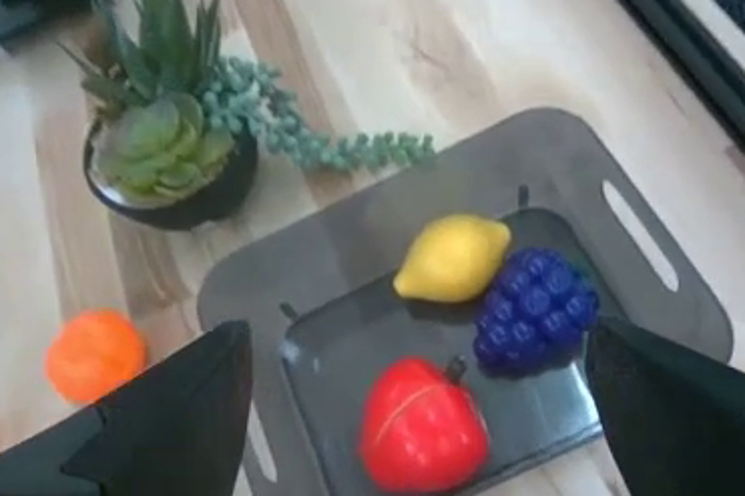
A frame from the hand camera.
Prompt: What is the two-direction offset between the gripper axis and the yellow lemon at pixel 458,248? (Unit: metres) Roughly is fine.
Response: Move the gripper 0.04 metres to the right and 0.06 metres down.

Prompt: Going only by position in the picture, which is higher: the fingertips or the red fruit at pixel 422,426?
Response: The fingertips are higher in the picture.

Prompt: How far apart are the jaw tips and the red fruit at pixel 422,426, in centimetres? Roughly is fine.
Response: approx 18 centimetres

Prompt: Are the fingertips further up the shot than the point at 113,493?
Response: Yes.

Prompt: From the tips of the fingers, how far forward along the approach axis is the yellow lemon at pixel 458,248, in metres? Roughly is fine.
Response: About 0.20 metres along the axis.

